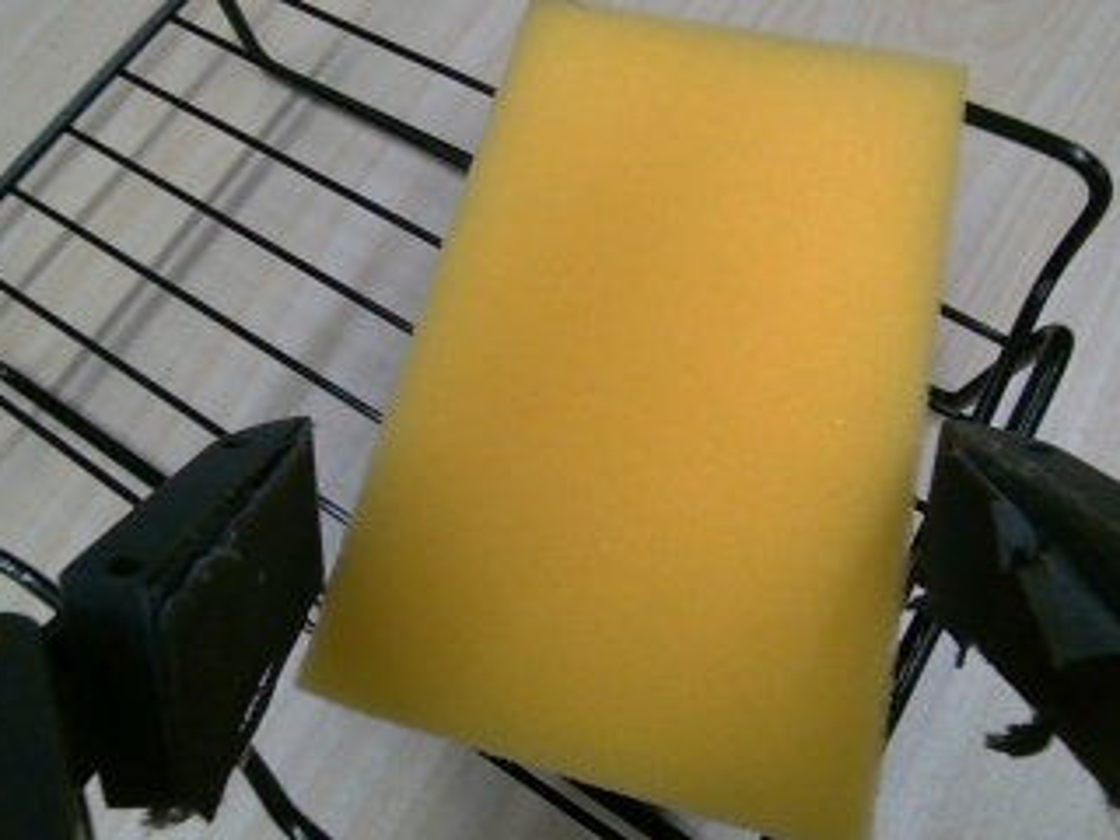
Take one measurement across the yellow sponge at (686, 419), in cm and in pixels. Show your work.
Actual size ≈ 6.6 cm
Endpoints: (403, 372), (914, 457)
Size in the image = √((914 - 403)² + (457 - 372)²) = 518 px
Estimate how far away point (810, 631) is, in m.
0.082
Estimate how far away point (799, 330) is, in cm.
10.3
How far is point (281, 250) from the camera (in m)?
0.177
